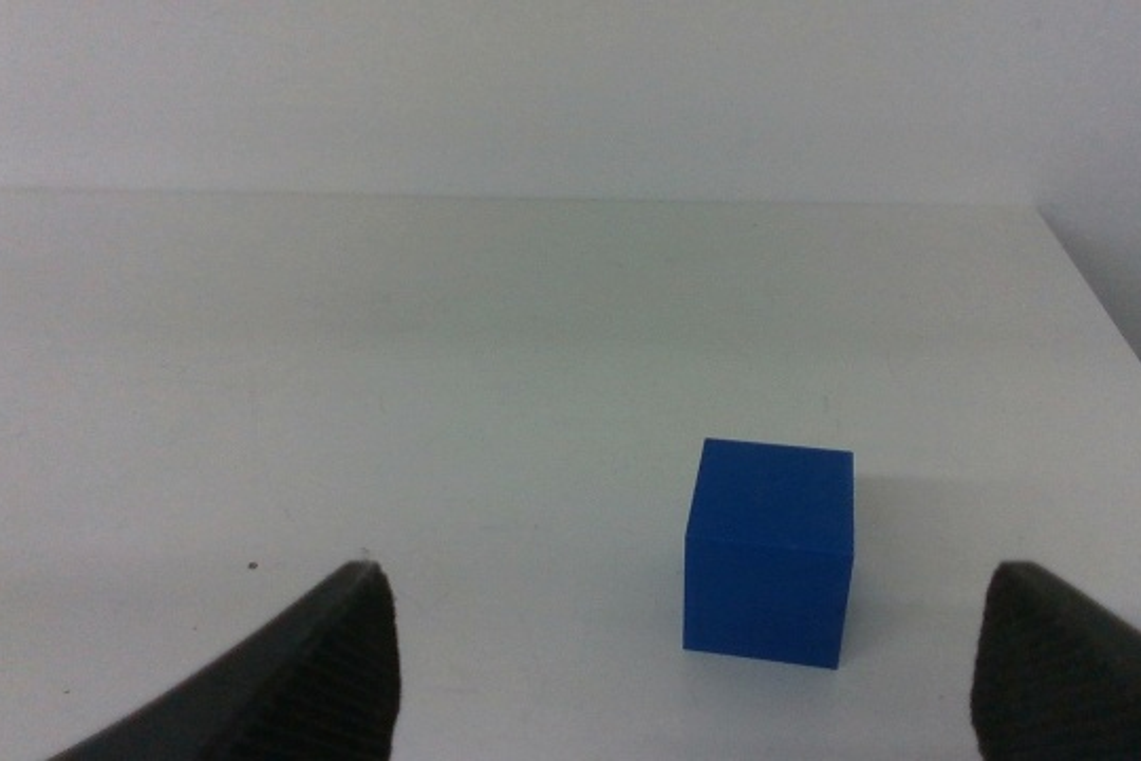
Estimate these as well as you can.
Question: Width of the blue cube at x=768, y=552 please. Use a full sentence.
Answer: From the image, the width of the blue cube at x=768, y=552 is estimated at 2 in.

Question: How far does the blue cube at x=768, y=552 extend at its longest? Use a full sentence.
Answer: Physically, the blue cube at x=768, y=552 is about 3 in in length.

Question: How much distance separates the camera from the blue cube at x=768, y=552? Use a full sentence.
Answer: Measured from the camera, the blue cube at x=768, y=552 is 11 in away.

